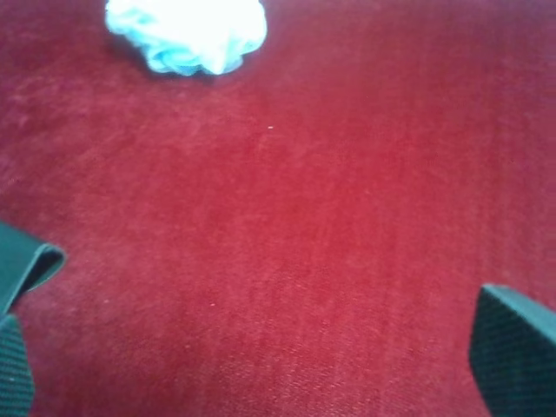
Query: At what distance from the camera does the pouf at pixel <187, 30> appear in cm? Return JSON.
Result: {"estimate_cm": 46.0}
Query: Which is nearest the camera out of the point at <382, 358> and the point at <53, 93>? Return JSON.
Result: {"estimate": "point at <382, 358>"}
Query: How far away from the viewer does the point at <48, 285> sit in cm? Return JSON.
Result: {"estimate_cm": 39.9}
